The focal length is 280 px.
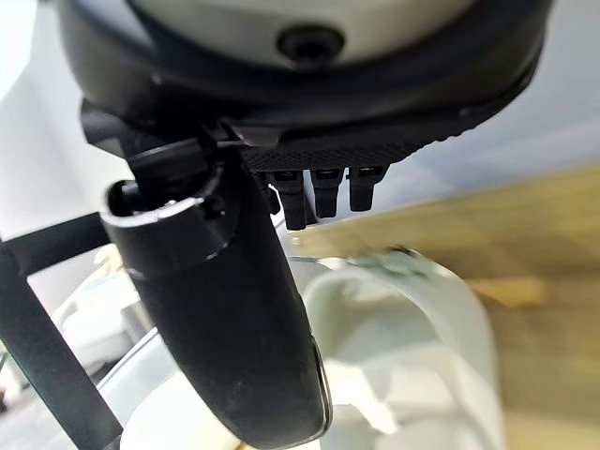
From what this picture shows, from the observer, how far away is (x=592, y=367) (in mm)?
141

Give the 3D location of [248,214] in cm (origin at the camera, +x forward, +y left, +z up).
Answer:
(6.1, 1.1, 0.4)

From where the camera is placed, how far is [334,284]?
0.558 feet

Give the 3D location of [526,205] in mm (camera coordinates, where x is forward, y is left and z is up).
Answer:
(153, -123, 15)

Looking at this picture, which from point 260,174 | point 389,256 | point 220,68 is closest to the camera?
point 220,68

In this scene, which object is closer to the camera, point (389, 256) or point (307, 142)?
point (307, 142)

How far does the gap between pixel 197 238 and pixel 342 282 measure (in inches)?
4.98

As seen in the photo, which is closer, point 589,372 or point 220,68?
point 220,68

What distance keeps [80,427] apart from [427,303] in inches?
8.21

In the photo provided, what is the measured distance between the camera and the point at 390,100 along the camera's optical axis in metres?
0.048

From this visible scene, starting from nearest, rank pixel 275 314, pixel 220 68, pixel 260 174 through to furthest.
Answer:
1. pixel 220 68
2. pixel 275 314
3. pixel 260 174

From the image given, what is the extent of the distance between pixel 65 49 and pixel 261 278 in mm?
55

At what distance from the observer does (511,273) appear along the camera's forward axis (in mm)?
168

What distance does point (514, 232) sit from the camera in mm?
161

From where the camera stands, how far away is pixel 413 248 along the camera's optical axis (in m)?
0.208

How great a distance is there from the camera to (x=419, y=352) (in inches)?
5.55

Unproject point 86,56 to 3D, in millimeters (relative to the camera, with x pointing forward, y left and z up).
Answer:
(47, 35, 29)

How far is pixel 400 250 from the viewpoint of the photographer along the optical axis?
0.558 feet

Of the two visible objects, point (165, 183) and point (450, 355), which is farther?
point (450, 355)

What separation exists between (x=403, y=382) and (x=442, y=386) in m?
0.018

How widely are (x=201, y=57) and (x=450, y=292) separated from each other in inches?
5.75

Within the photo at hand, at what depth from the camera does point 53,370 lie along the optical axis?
164mm

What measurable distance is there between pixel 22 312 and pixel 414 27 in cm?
22.0
